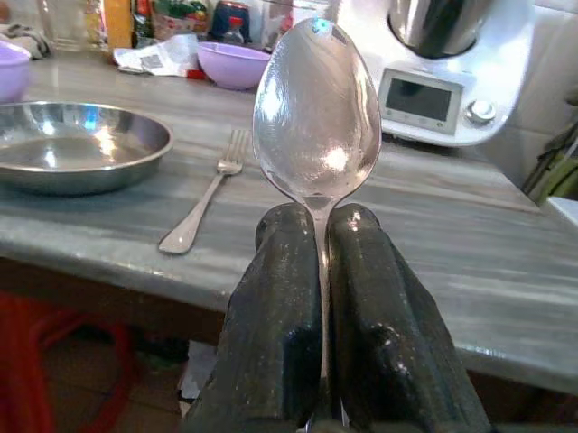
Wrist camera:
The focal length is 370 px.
Query: Quick sanity check: the surface at (130,263) more than 90 millimeters out from the camera? Return a boolean.
Result: True
Query: So is the surface at (357,228) further from the camera than 50 millimeters, would you say? Return a boolean.
Result: True
Query: Distance of the surface at (410,28) relative to the surface at (126,49)? Use millimetres.
Result: ~490 millimeters
Query: Is the surface at (512,83) nearer the camera than the surface at (508,360), or is it the reverse?
Result: That would be the surface at (508,360).
Query: Estimate the true distance between the surface at (508,360) and the surface at (130,263). Use millimetres.
Result: About 227 millimeters apart.
Query: what is distance between the surface at (357,228) and the surface at (512,83)
Use millimetres.
Result: I get 594 millimeters.
Query: Need depth of the surface at (410,28) from the camera. Use millimetres.
Result: 564 millimeters, roughly.
